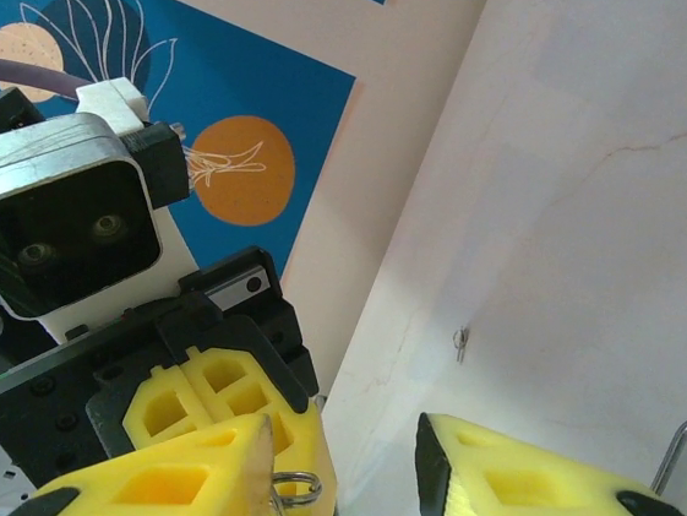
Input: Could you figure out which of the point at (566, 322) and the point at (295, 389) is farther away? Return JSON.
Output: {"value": "point at (566, 322)"}
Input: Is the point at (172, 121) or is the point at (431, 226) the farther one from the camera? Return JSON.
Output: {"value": "point at (172, 121)"}
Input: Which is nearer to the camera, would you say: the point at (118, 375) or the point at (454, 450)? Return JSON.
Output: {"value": "point at (454, 450)"}
